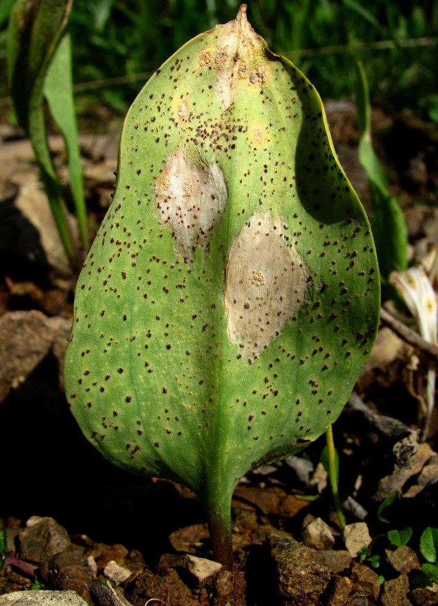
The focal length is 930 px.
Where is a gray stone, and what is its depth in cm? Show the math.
Pixel: (297, 566)
Edge pixels: (269, 531), (318, 594)
Size in the image = sqrt((318 - 269)**2 + (594 - 531)**2) = 80 px
Actual size ~ 1.7 cm
Distance from the camera = focal length * actual size / size in the image = 930 * 1.7 / 80 = 19.8 cm
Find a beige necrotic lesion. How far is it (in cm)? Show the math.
Pixel: (262, 285)
Edge pixels: (254, 355), (268, 212)
Size in the image = sqrt((268 - 254)**2 + (355 - 212)**2) = 144 px
Actual size ~ 3.0 cm
Distance from the camera = focal length * actual size / size in the image = 930 * 3.0 / 144 = 19.4 cm
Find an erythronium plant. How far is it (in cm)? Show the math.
Pixel: (221, 276)
Edge pixels: (217, 556), (242, 5)
Size in the image = sqrt((242 - 217)**2 + (556 - 5)**2) = 552 px
Actual size ~ 11.4 cm
Distance from the camera = focal length * actual size / size in the image = 930 * 11.4 / 552 = 19.2 cm
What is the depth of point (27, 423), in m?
0.257
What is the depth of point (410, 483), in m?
0.228
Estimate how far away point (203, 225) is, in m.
0.192
